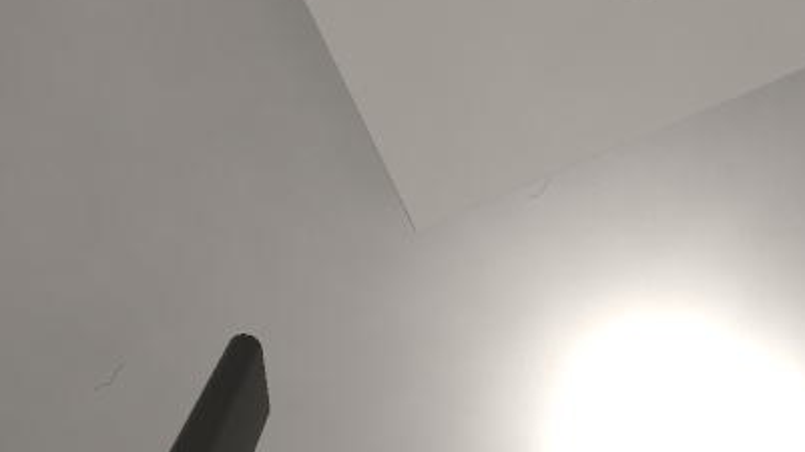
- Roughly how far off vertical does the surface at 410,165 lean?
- 90°
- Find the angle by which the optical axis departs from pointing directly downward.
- 26°
